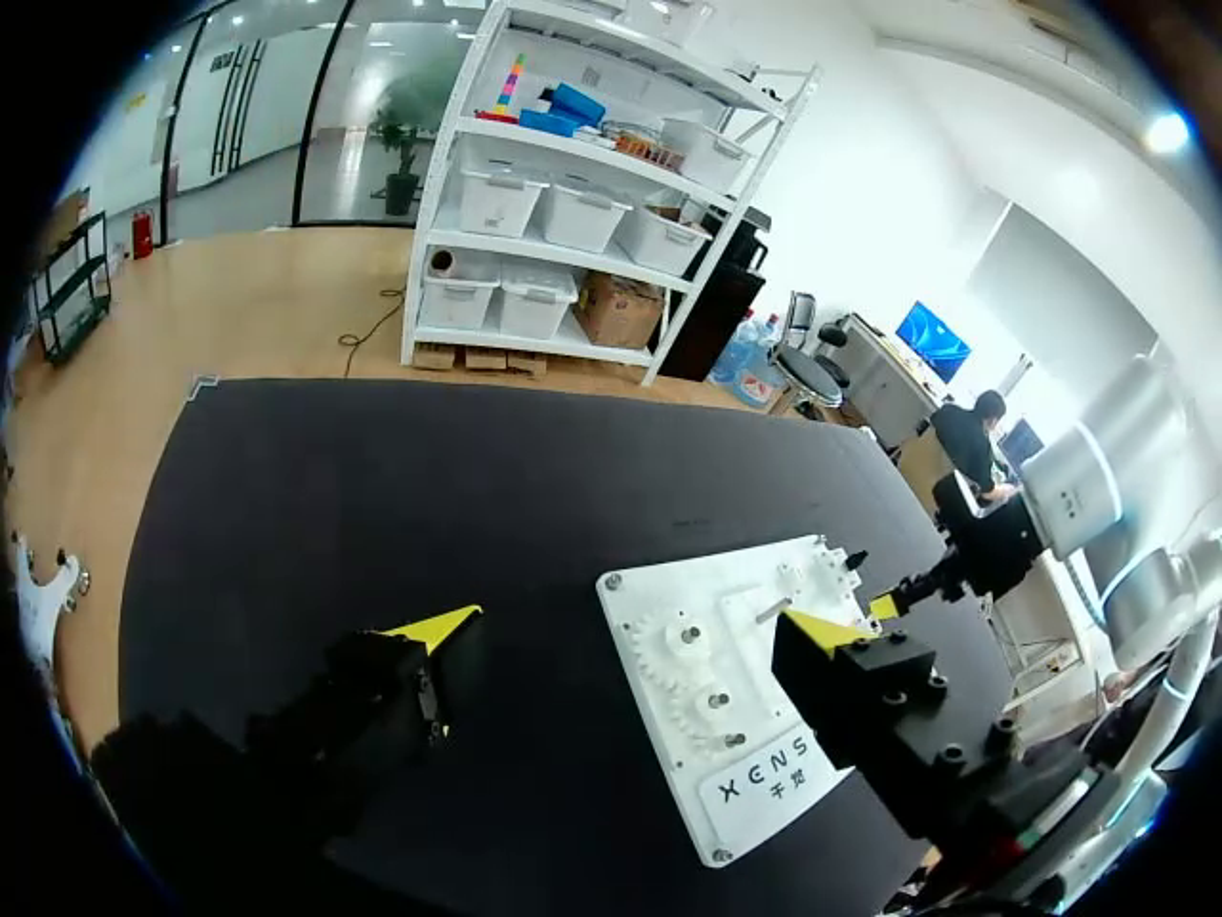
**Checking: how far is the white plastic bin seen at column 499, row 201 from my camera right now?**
Approximately 101.0 cm

